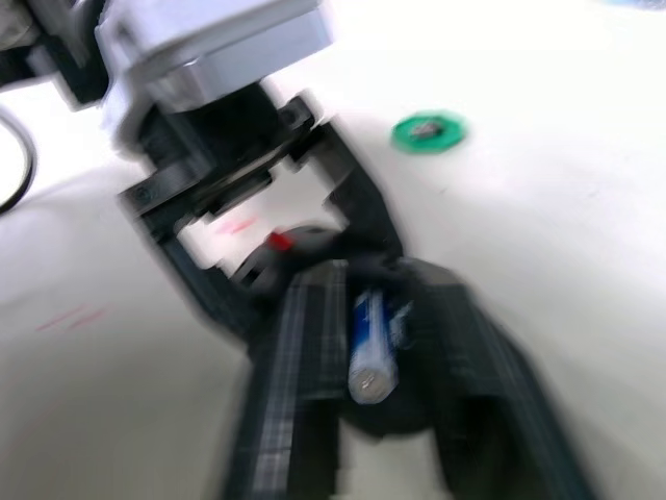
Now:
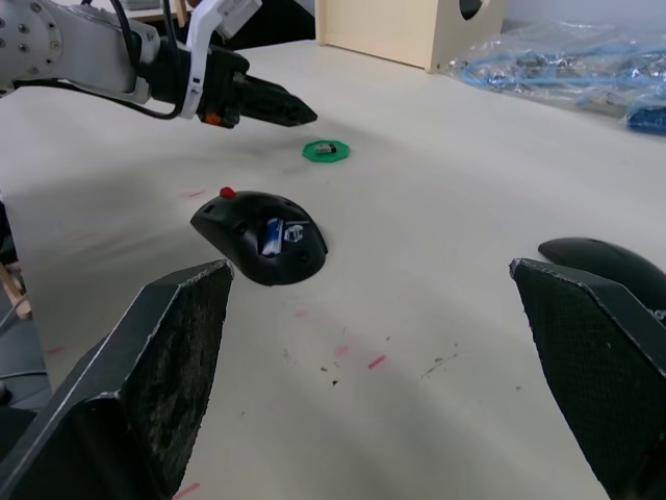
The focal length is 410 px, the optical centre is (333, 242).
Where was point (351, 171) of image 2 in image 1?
[475, 166]
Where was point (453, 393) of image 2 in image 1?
out of view
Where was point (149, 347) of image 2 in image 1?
on the gripper
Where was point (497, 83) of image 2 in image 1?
out of view
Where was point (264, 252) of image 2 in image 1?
hidden
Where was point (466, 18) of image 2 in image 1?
out of view
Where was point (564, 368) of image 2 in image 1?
on the gripper
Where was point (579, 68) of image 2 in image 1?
out of view
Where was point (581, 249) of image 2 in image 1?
out of view
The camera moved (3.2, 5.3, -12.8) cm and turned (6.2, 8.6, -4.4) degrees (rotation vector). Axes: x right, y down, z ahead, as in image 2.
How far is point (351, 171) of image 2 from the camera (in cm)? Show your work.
Same point in image 1: (475, 166)
Lens distortion: small
With the camera's turn undone = (475, 166) rotated by (-6.2, -8.6, 4.4) degrees = (411, 221)
Parallax in x = 411 - 351 = 60 px
Pixels from centre = 411 - 333 = 78 px
Depth = (focal length * move right - pixels from centre * move ahead) / parallax = (410 * 3.2 - 78 * (-12.8)) / 60 = (1312 - (-998.4)) / 60 = 2310.4 / 60 = 38.5 cm
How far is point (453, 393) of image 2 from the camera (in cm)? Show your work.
Same point in image 1: out of view, so can't triangulate
Depth by eye ≈ 18.8 cm
